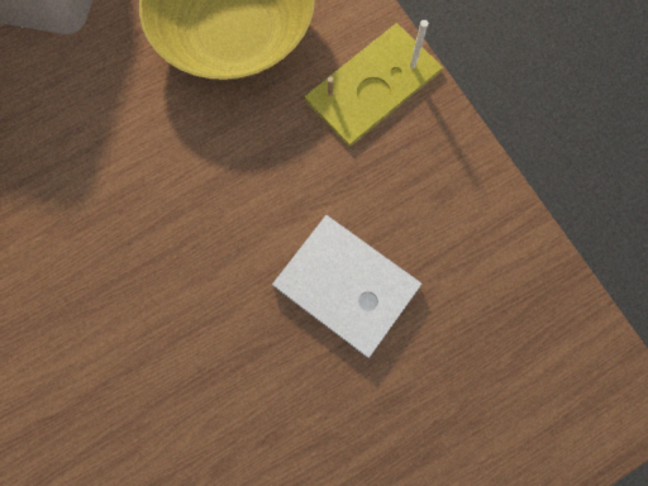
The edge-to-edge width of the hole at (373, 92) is 4 centimetres.
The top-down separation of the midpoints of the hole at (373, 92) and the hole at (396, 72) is 3 centimetres.
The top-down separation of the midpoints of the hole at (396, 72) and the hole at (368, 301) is 25 centimetres.
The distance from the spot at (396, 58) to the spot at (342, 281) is 25 centimetres.
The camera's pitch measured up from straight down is 13°.
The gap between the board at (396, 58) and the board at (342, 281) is 8 centimetres.
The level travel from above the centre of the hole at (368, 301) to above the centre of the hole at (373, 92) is 22 centimetres.
